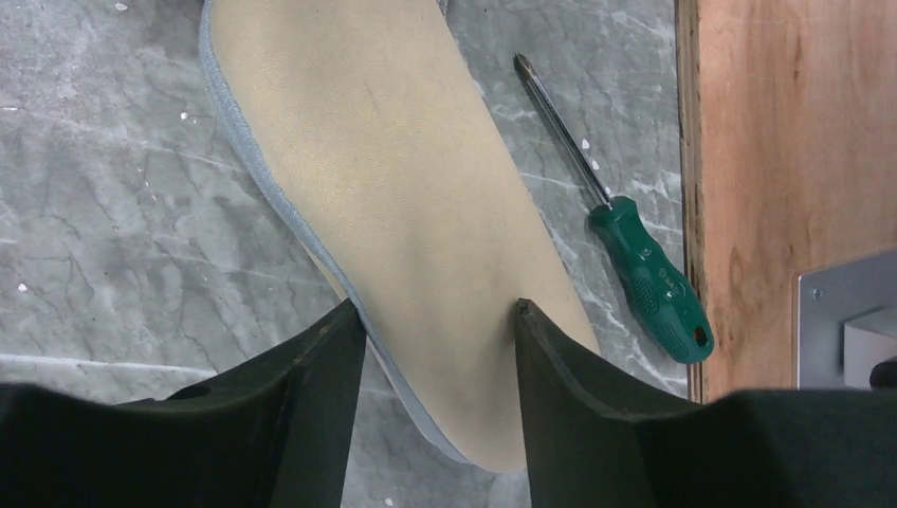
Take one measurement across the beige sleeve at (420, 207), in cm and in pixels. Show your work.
Actual size ≈ 6.1 cm
Edges: (330, 252), (512, 163)
Apparent size = sqrt((512 - 330)^2 + (252 - 163)^2) = 203 px
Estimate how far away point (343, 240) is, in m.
0.12
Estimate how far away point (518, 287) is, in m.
0.14
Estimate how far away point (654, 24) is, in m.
0.21
